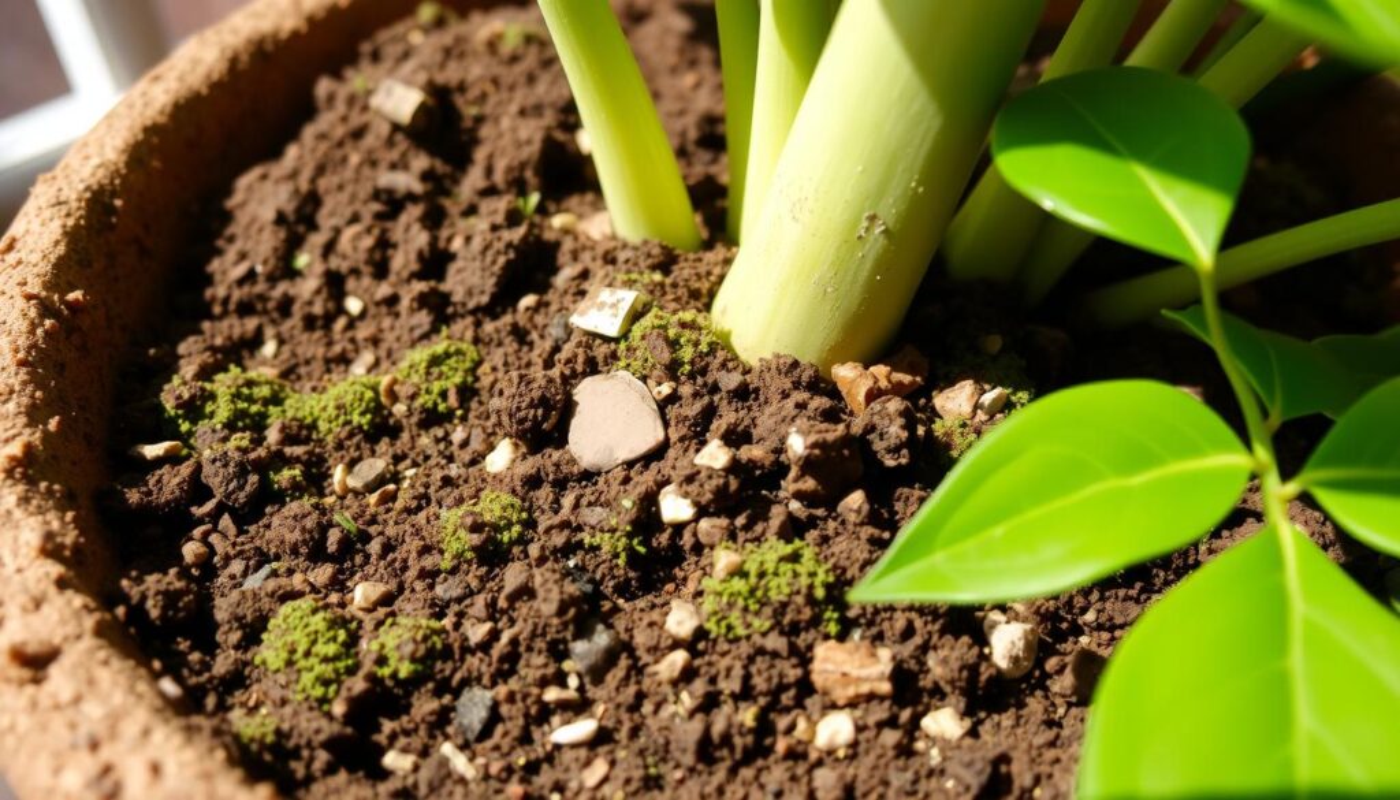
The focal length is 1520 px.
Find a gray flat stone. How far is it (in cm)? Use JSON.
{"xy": [614, 421], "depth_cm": 26.0}
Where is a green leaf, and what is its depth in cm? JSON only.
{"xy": [1065, 497], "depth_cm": 19.9}
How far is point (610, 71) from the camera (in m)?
0.27
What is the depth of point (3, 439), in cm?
24.1
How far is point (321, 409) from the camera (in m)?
0.28
